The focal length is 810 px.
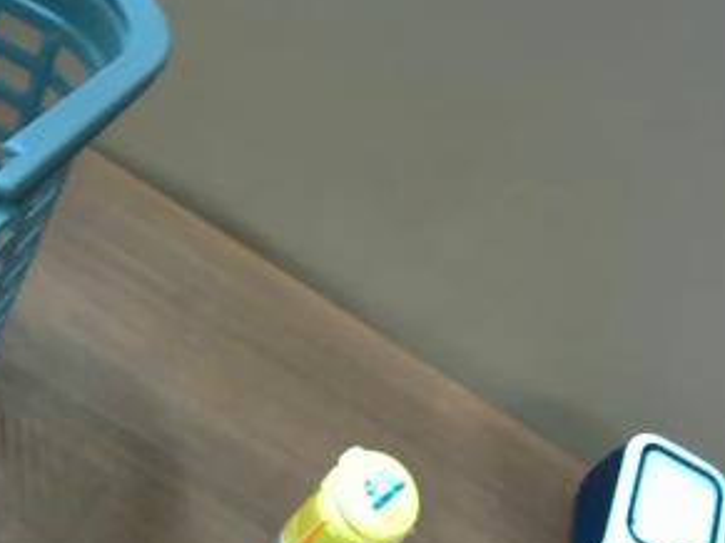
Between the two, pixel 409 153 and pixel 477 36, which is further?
pixel 409 153

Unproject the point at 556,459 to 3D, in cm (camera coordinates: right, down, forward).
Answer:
(16.3, 16.1, 71.1)

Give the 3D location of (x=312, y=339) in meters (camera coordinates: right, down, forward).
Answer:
(-0.043, 0.057, 0.671)

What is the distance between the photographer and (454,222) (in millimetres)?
664

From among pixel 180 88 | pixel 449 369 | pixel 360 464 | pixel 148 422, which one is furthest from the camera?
pixel 449 369

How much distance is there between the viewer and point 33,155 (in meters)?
0.251

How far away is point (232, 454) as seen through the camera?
551 mm

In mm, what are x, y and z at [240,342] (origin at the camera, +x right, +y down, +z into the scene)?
(-97, 56, 630)

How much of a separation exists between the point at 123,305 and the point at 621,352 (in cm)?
39.7

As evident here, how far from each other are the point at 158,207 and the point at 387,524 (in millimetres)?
370

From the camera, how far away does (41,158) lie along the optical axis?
0.252m

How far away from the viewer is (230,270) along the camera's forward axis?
684 millimetres

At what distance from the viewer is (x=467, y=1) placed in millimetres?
579

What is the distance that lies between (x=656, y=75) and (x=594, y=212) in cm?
10.7

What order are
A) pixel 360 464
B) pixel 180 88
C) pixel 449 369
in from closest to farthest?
pixel 360 464 < pixel 180 88 < pixel 449 369

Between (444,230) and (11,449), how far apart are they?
0.373 m

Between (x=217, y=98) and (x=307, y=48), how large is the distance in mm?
92

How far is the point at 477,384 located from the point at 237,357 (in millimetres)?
230

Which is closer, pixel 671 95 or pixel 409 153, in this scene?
pixel 671 95

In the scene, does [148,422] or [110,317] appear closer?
[148,422]

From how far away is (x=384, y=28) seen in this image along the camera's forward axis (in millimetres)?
603

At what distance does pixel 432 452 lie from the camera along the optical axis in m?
0.645

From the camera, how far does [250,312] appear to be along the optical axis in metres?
0.661
